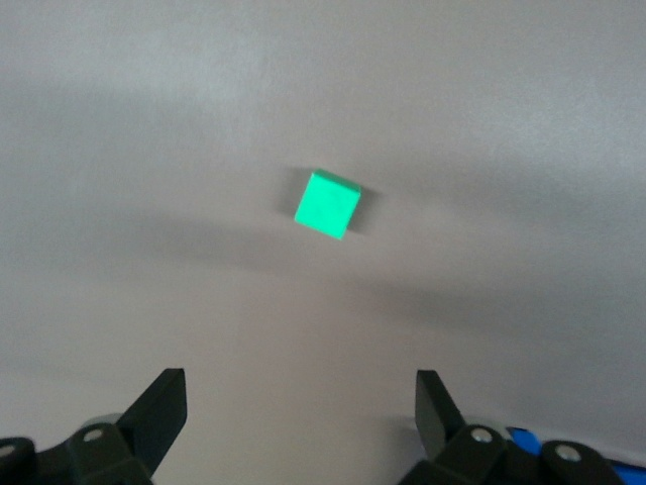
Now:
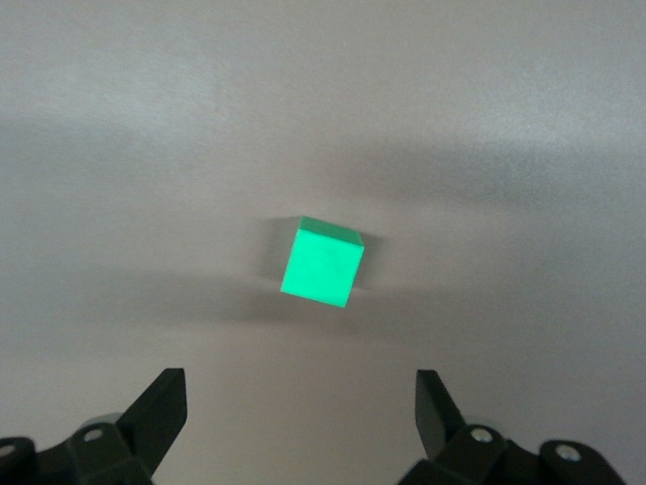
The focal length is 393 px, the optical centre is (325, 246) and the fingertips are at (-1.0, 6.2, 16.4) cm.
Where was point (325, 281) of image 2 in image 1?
[328, 216]
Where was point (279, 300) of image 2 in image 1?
[290, 236]
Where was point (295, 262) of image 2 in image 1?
[306, 198]
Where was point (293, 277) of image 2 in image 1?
[303, 210]
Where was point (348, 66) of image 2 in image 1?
[367, 52]
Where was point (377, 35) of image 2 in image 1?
[392, 30]
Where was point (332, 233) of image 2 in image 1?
[338, 181]
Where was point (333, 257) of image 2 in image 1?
[336, 198]
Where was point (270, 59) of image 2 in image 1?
[307, 41]
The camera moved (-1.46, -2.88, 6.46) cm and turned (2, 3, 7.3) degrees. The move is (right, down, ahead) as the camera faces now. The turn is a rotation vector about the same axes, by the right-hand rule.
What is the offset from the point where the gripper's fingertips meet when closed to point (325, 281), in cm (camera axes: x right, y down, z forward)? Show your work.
In image 1: (328, 216)
Lens distortion: small
Corrected for the turn = (328, 216) rotated by (-2, -3, -7.3) degrees = (305, 231)
Shift in y = 231 - 281 = -50 px
Pixels from centre = 231 - 246 = -15 px
Depth = (focal length * move down - pixels from centre * move ahead) / shift = (393 * (-2.88) - (-15) * 6.46) / (-50) = (-1131.84 - (-96.9)) / (-50) = -1034.94 / (-50) = 20.7 cm
Right of the camera = (x - centre x) * depth / focal length = (325 - 325) * 20.7 / 393 = 0.0 cm
Down from the camera = (y - centre y) * depth / focal length = (281 - 246) * 20.7 / 393 = 1.8 cm
From the fingertips = (right, down, depth) - fingertips = (0.0, 1.8, 20.7) - (-1.0, 6.2, 16.4) = (1.0, -4.4, 4.3) cm
If I closed now, would that point be between the fingertips? no
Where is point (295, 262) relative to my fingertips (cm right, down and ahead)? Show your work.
In image 1: (306, 198)
Lens distortion: small
Corrected for the turn = (306, 198) rotated by (-2, -3, -7.3) degrees = (280, 216)
Shift in y = 216 - 262 = -46 px
Pixels from centre = 216 - 246 = -30 px
Depth = (focal length * move down - pixels from centre * move ahead) / shift = (393 * (-2.88) - (-30) * 6.46) / (-46) = (-1131.84 - (-193.8)) / (-46) = -938.04 / (-46) = 20.4 cm
Right of the camera = (x - centre x) * depth / focal length = (295 - 325) * 20.4 / 393 = -1.6 cm
Down from the camera = (y - centre y) * depth / focal length = (262 - 246) * 20.4 / 393 = 0.8 cm
From the fingertips = (right, down, depth) - fingertips = (-1.6, 0.8, 20.4) - (-1.0, 6.2, 16.4) = (-0.6, -5.4, 4.0) cm
If I closed now, would that point be between the fingertips? no
